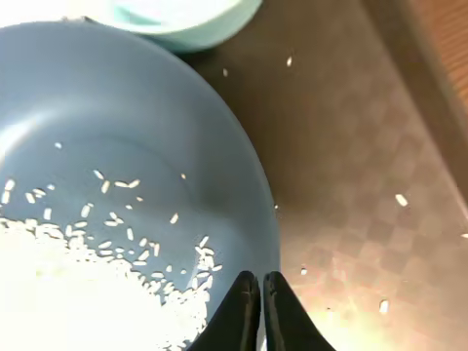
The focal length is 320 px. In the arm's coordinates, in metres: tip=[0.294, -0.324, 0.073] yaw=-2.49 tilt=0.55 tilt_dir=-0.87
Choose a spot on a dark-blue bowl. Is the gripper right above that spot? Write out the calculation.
Dark-blue bowl: pixel (109, 128)
Spot straight below the gripper: (259, 253)
Offset right in the image ≈ -0.084 m
Offset up in the image ≈ 0.066 m
Image right, in the arm's axes = (cos(yaw), sin(yaw)) = (cos(-2.49), sin(-2.49)) = (-0.795, -0.606)
Image up, in the arm's axes = (-sin(yaw), cos(yaw)) = (0.606, -0.795)
Move = offset right * image right + offset up * image up = -0.084 * (-0.795, -0.606) + 0.066 * (0.606, -0.795) = (0.107, -0.002) m
Target = tip + move = (0.294, -0.324) + (0.107, -0.002) = (0.401, -0.326) m
Length of the move = sqrt(0.107^2 + (-0.002)^2) = 0.107 m
Lined up (within 0.02 m)? 0.107 >= 0.02, so no
